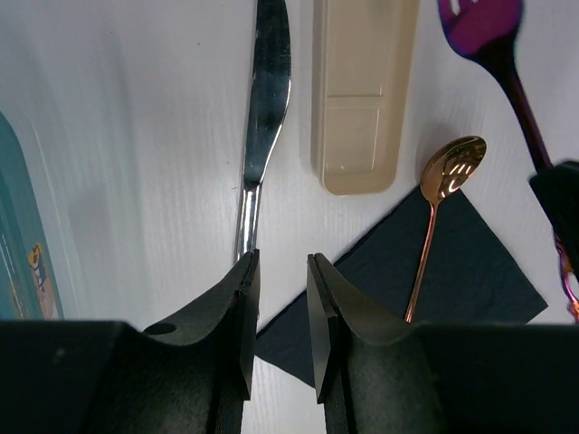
Estimate the distance from the fingertips to the napkin seen at column 473, row 282. Roughly is fine.
Answer:
21 cm
Sideways move to line up with the beige tray seen at column 363, row 36, please. Roughly is fine.
Answer:
5 cm to the right
How far am I from the shiny metal utensil seen at column 453, row 165, measured at the fingertips? Roughly is fine.
Answer:
13 cm
Estimate depth: the beige tray seen at column 363, row 36. Roughly is fine.
Answer:
20 cm
